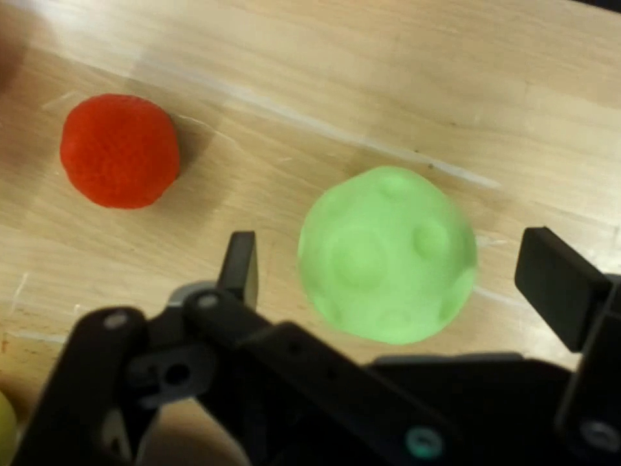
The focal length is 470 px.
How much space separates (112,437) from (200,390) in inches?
1.14

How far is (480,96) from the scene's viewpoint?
7.50 inches

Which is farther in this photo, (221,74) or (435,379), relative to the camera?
(221,74)

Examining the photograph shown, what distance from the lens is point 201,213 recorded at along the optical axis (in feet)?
0.744

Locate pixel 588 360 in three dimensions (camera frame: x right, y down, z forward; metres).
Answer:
(0.048, 0.022, 0.082)

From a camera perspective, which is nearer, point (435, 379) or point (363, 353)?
point (435, 379)

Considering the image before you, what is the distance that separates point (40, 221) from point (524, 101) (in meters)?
0.235

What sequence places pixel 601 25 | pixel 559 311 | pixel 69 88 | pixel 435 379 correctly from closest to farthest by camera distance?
pixel 435 379
pixel 559 311
pixel 601 25
pixel 69 88

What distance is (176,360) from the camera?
0.101m

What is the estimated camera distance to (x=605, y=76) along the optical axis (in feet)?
0.591

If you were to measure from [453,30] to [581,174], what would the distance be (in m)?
0.077

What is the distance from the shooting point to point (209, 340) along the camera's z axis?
0.334 feet

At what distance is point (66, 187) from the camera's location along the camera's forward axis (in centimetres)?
23.8

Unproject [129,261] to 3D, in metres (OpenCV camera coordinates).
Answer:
(-0.091, 0.014, 0.240)

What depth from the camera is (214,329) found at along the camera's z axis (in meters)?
0.100

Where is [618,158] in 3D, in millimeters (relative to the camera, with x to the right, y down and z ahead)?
(121, -29, 186)

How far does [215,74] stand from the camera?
0.694ft

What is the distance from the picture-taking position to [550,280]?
0.451 ft

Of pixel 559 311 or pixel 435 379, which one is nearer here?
pixel 435 379

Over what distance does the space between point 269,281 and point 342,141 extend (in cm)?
7.3

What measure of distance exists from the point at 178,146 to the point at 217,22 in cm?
5.7

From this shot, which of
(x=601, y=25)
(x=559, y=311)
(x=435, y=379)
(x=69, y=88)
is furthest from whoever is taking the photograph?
(x=69, y=88)

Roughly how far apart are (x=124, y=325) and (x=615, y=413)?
0.091 m
